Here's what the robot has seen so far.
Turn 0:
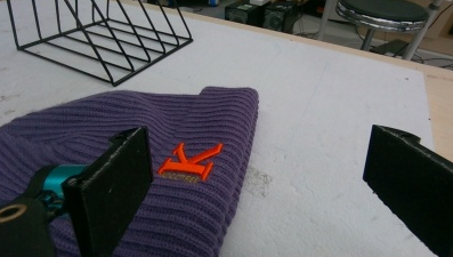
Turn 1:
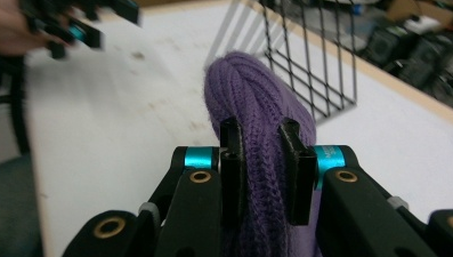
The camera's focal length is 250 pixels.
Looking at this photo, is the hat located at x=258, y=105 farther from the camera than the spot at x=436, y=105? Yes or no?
No.
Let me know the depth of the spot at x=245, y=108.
0.109 meters.
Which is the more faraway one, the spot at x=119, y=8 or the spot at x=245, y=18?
The spot at x=245, y=18.
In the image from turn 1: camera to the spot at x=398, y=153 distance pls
0.310 meters.
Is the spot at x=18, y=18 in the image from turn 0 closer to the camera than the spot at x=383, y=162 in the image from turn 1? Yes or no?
No.
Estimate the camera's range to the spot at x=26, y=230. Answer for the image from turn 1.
0.332 meters.
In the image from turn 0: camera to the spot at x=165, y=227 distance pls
0.132 meters.
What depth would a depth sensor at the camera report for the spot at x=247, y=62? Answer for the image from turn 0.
0.346 meters.
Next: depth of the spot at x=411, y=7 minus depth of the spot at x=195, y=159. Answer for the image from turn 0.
0.722 meters.
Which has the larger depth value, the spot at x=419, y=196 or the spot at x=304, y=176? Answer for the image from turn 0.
The spot at x=304, y=176.
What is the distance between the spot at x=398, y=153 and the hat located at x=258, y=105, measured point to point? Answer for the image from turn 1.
0.288 meters.
